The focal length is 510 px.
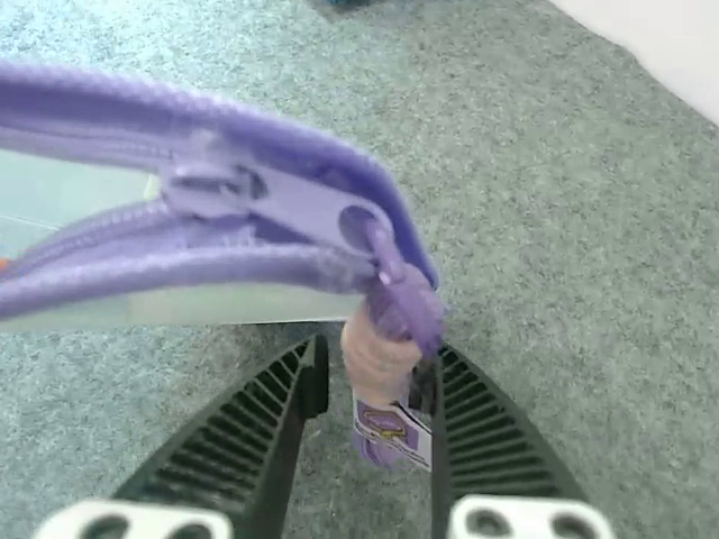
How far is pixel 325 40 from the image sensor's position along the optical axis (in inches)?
14.94

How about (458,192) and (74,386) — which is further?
(458,192)

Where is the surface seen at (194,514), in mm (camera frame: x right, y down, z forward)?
(-25, 35, 73)

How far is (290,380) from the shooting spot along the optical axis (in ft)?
0.380

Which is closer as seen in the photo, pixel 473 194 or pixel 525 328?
pixel 525 328

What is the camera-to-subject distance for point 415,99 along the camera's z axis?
1.172 ft

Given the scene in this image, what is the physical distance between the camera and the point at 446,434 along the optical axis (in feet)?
0.318

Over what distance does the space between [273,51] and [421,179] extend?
15.3cm

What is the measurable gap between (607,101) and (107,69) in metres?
0.355

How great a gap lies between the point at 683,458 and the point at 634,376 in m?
0.045

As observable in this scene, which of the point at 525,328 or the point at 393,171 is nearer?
the point at 525,328

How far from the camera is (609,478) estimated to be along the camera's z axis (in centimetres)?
24.8

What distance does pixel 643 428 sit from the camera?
0.260 metres

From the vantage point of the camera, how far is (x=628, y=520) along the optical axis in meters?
0.239

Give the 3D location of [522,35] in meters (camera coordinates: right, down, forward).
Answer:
(0.117, -0.181, 0.393)

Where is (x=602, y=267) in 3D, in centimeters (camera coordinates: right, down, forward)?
(13.8, -0.1, 30.3)

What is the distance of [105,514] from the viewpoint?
0.071 metres

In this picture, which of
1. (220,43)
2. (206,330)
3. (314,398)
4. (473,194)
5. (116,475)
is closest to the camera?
(314,398)

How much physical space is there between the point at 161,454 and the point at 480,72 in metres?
0.355

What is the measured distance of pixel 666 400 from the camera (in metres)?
0.268

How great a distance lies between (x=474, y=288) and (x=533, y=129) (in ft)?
0.433

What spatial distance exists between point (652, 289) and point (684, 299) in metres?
0.019

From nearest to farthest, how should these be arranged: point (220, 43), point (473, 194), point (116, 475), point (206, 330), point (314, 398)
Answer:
point (314, 398) < point (116, 475) < point (206, 330) < point (473, 194) < point (220, 43)
